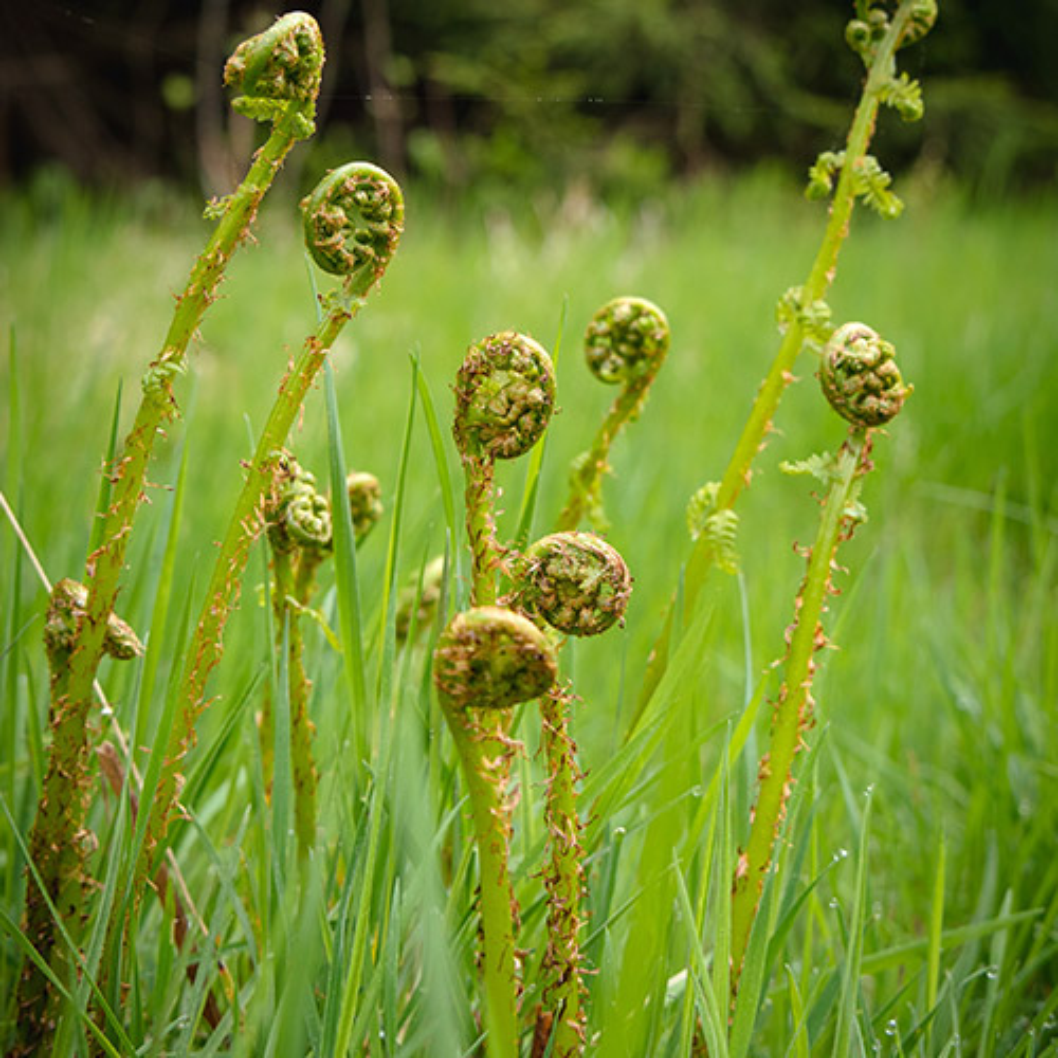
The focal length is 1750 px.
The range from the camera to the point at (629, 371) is 55.9 cm.
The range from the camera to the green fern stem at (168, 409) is 48.6 cm.
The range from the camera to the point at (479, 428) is 45.6 cm.
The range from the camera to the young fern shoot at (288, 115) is 47.2 cm.
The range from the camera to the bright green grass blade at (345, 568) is 49.2 cm.
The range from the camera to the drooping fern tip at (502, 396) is 45.3 cm.
